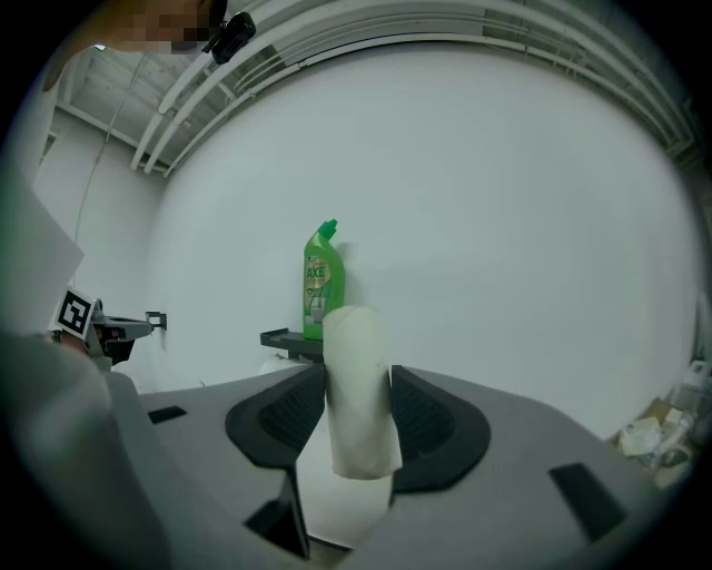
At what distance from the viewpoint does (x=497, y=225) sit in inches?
10.79

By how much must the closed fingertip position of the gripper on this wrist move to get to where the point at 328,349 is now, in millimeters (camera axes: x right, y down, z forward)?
(-13, -7, 2)

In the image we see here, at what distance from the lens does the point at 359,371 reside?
10.0 centimetres

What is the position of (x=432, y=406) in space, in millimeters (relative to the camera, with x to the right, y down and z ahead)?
(35, 58, 64)

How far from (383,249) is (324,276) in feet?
0.429

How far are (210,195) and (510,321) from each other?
3.809 ft

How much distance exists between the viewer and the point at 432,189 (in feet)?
1.051

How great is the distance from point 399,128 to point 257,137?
660 millimetres

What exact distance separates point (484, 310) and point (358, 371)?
0.289 m

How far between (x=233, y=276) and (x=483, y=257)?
65.8 cm

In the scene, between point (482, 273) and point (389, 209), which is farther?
point (389, 209)

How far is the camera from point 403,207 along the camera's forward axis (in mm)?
334

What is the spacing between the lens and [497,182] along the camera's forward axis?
0.915 feet

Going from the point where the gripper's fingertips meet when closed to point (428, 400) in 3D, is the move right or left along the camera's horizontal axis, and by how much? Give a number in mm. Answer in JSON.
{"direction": "right", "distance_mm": 41}

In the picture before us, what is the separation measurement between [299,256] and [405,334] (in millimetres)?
293

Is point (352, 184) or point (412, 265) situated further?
point (352, 184)

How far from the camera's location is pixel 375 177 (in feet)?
1.183

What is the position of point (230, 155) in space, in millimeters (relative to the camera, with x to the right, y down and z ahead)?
(-648, -649, 613)

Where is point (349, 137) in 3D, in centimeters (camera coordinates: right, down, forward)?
(-2.2, -42.4, 40.2)

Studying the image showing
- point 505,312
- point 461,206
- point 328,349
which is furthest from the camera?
point 461,206

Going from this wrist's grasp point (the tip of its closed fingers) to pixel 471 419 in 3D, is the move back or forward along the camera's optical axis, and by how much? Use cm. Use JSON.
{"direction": "back", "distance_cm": 6.1}

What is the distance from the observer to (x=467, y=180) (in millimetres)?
299

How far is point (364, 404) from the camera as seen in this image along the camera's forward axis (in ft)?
0.312

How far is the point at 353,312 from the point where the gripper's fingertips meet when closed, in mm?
33

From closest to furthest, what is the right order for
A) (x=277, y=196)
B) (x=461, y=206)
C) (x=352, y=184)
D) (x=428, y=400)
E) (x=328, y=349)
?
(x=428, y=400)
(x=328, y=349)
(x=461, y=206)
(x=352, y=184)
(x=277, y=196)

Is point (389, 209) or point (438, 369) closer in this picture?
point (438, 369)

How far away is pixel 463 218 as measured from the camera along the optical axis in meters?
0.296
